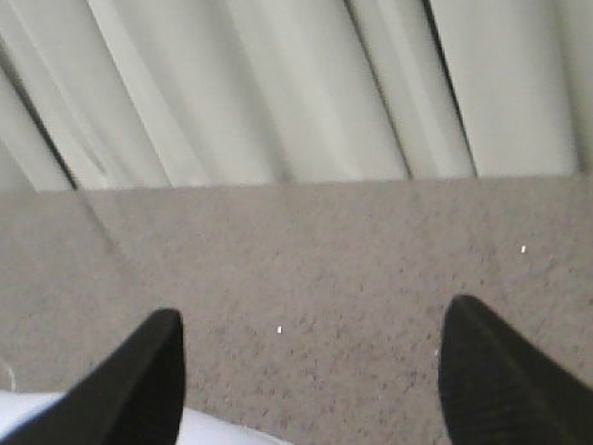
From the viewpoint of this photo, the spot at (369, 72) is six hundred twenty-nine millimetres away.
Of the spot at (178, 112) and the spot at (4, 201), the one farther from the camera is the spot at (4, 201).
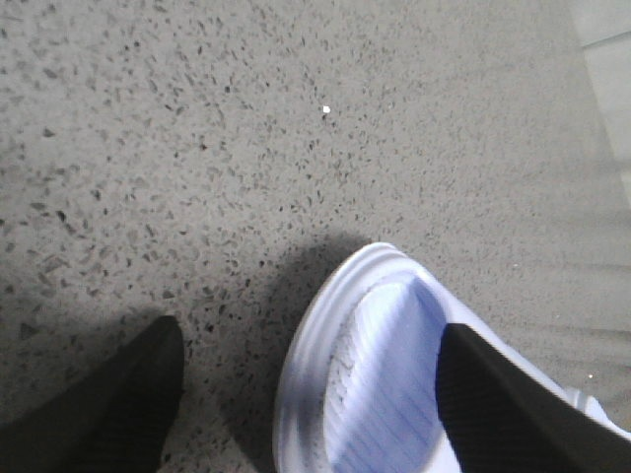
From the viewpoint of this photo, the spot at (136, 422) is eighty-five millimetres away.
Of the spot at (245, 303) and the spot at (98, 113), the one farther from the camera is the spot at (245, 303).
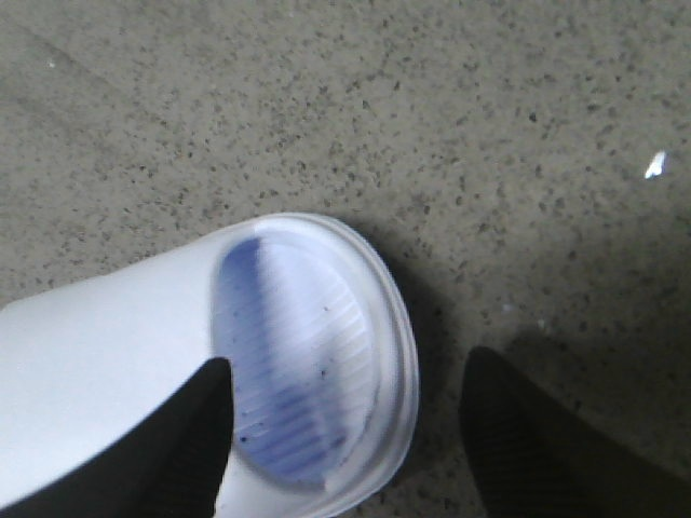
From the viewpoint of this photo, the spot at (51, 359) is one hundred fifty-four millimetres away.
Of the spot at (143, 55) and the spot at (429, 457), the one farther from the camera is the spot at (143, 55).
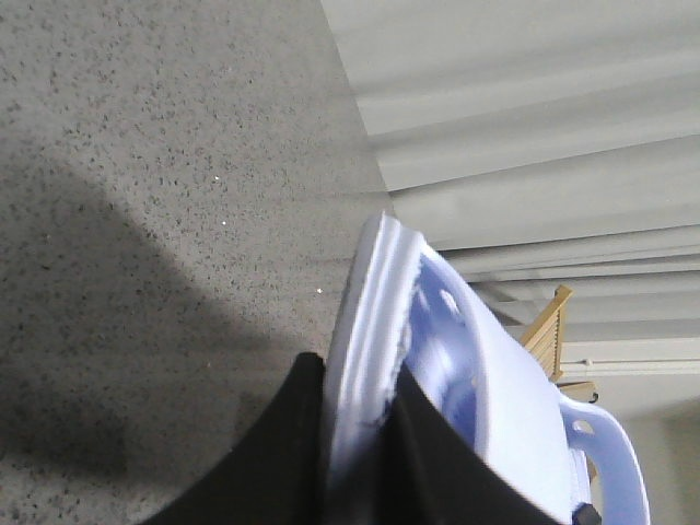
From the viewpoint of this photo, the spot at (366, 474) is eighty-nine millimetres away.
Of the spot at (442, 25) and the spot at (211, 448), the one farther from the camera is the spot at (442, 25).
